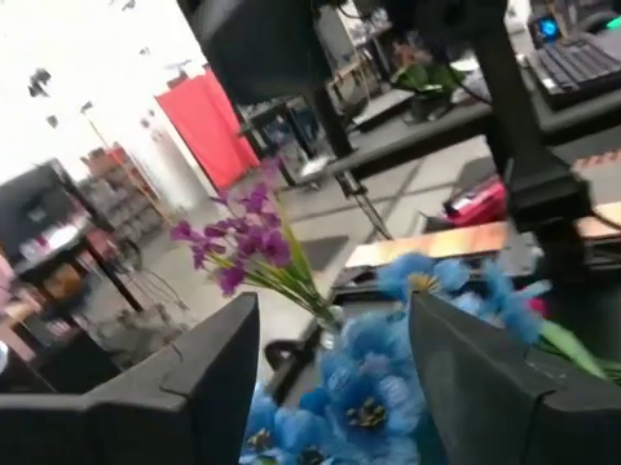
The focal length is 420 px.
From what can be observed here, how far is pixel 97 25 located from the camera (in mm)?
4778

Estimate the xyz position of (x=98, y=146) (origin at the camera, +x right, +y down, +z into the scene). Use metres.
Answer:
(-2.586, -1.049, 5.016)

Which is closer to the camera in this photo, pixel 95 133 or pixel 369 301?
pixel 369 301

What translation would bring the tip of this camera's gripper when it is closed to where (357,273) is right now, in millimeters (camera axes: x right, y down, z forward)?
(81, 57, 683)

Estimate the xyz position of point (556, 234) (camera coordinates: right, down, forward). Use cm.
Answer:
(30.7, 0.3, 52.9)

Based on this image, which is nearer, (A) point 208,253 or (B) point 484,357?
(B) point 484,357

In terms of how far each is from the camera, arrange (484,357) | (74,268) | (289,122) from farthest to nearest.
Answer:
(289,122) > (74,268) > (484,357)

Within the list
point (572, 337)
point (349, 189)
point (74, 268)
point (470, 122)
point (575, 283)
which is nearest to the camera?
point (572, 337)

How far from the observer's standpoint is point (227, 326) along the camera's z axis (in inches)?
3.25

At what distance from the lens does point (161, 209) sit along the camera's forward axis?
544.7 centimetres

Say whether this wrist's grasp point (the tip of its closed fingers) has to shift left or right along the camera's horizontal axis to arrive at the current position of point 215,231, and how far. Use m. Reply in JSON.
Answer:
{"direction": "left", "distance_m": 0.108}

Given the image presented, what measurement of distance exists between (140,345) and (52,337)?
0.630 meters

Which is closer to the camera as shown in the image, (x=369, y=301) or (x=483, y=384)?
(x=483, y=384)

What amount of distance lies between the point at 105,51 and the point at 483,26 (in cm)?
548.1

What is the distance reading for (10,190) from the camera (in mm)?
2702

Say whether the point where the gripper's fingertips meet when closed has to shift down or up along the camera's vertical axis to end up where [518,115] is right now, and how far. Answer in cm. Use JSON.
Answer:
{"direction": "up", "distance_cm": 15.5}

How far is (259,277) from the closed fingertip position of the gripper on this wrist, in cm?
36.1

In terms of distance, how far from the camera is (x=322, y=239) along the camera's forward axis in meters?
3.230

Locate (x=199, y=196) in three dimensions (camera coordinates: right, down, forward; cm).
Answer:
(-152.5, -48.7, 571.4)

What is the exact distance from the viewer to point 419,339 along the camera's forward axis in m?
0.098

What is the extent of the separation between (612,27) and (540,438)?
4.566 ft

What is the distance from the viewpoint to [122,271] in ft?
11.167

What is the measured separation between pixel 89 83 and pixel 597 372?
5637 mm

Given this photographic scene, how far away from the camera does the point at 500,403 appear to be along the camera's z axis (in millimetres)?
68

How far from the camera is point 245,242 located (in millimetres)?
449

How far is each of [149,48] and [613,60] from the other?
5365mm

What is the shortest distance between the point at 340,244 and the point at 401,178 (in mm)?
874
